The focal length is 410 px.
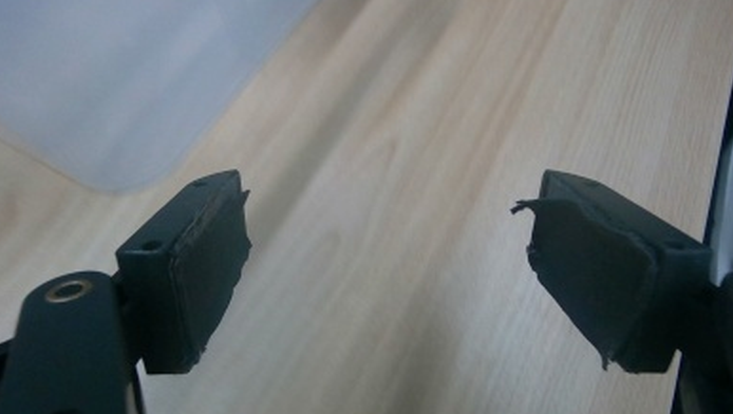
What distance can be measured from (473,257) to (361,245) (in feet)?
0.141

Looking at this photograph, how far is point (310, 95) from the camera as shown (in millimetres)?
192

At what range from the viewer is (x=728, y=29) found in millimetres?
207

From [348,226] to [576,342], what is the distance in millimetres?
91

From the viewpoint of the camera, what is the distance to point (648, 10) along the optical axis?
214 millimetres

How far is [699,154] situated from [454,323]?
0.130m

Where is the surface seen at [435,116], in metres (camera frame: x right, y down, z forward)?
(0.031, -0.041, 0.186)

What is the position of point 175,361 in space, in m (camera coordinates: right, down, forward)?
(-0.034, 0.028, 0.072)

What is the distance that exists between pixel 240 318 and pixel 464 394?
0.270 feet

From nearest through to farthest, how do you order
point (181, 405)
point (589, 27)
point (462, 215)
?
point (181, 405) → point (462, 215) → point (589, 27)

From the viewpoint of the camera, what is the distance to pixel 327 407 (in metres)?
0.136

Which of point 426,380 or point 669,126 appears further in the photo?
point 669,126

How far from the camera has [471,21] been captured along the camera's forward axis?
21.2 cm

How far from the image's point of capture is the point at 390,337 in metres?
0.145

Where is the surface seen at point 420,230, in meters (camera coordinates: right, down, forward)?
(0.021, 0.009, 0.162)

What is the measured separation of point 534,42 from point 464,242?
115 mm

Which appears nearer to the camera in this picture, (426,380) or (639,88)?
(426,380)

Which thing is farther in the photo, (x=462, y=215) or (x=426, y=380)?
(x=462, y=215)

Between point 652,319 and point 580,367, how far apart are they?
83 millimetres

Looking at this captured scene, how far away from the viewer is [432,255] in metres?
0.158

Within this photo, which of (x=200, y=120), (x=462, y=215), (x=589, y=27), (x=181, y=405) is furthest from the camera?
(x=589, y=27)

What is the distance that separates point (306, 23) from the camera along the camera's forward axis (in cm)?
21.3

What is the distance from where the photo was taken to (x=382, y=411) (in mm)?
135
